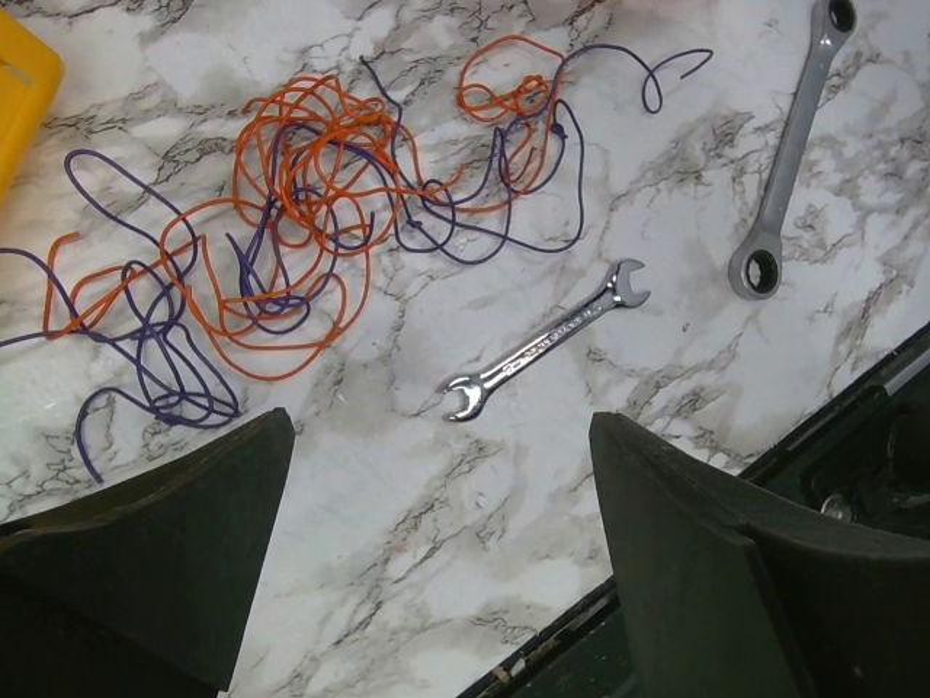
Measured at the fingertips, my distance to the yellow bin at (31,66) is 8.1 inches.
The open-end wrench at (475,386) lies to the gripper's right.
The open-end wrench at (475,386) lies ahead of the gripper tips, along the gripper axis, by 4.0 inches.
